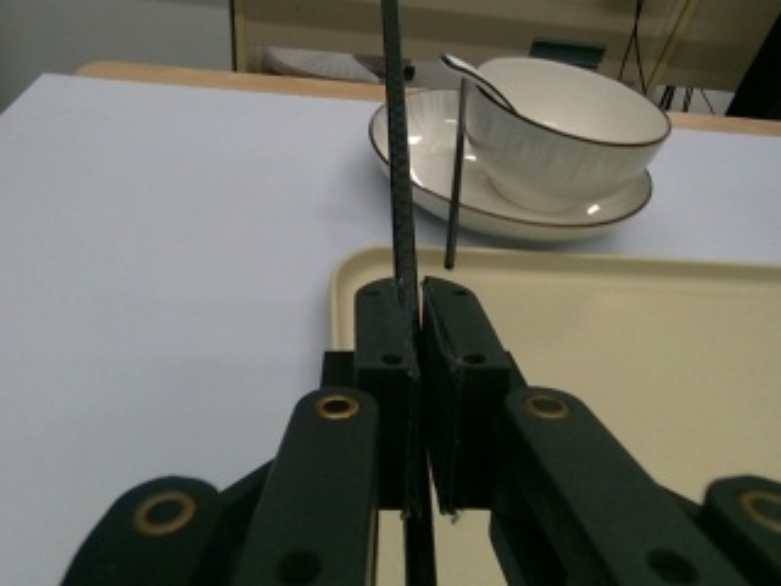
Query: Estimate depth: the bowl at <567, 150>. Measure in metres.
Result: 0.269 m
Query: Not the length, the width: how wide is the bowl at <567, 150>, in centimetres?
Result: 10.1 cm
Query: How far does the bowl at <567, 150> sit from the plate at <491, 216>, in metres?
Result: 0.050 m
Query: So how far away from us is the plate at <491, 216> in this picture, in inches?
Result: 10.8 in
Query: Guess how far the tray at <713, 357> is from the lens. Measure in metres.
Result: 0.257 m
